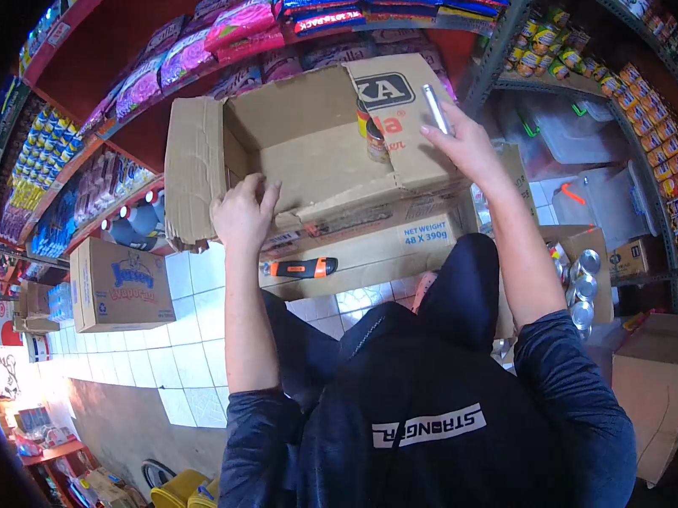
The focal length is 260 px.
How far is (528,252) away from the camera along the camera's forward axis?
24.2 cm

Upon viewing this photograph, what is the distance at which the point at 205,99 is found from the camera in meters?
0.393

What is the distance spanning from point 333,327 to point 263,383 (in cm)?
56.3

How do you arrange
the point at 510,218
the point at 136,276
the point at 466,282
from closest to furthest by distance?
the point at 510,218, the point at 466,282, the point at 136,276

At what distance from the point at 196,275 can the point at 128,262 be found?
0.320 metres

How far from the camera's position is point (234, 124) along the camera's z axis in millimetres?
489

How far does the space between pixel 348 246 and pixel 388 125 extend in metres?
0.273

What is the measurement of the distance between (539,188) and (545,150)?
204mm

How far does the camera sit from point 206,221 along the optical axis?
352 mm

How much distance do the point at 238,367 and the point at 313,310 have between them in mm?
613

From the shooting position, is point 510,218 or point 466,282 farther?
point 466,282

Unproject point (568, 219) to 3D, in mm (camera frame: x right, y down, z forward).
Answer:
(906, -141, 725)

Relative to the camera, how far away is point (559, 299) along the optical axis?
0.229 meters

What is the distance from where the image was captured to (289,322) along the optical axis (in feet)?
1.899

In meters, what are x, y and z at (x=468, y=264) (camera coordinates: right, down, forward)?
(0.274, 0.021, 0.502)

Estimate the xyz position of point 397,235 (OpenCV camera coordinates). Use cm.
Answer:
(12.6, -4.0, 54.9)

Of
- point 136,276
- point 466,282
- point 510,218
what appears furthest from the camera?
point 136,276

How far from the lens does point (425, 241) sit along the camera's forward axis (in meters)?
0.535

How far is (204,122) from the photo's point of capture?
385mm

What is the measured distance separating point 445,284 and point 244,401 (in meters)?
0.478

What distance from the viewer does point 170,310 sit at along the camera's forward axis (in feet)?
3.088
